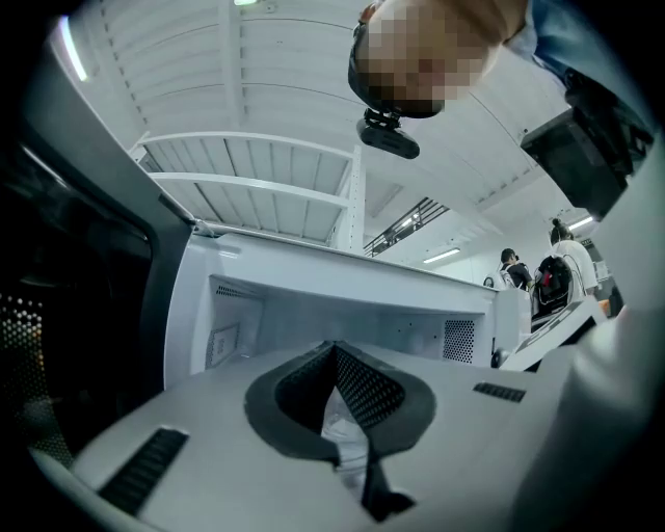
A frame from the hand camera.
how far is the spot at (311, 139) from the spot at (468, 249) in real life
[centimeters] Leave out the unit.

412.2

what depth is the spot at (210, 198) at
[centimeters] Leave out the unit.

85.3

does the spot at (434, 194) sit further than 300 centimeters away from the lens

No

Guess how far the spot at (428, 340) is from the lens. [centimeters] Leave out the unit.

21.6

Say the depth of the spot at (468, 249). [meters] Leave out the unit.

3.176

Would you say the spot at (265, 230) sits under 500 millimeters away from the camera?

No

